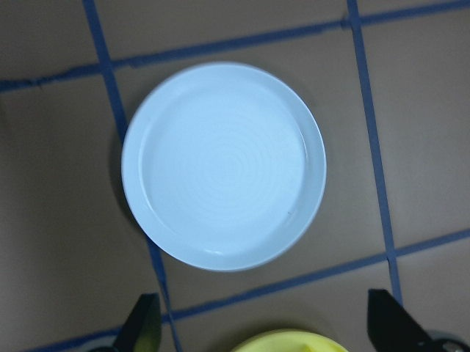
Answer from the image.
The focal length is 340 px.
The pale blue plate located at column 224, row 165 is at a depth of 33 cm.
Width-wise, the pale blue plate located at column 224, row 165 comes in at 20 cm.
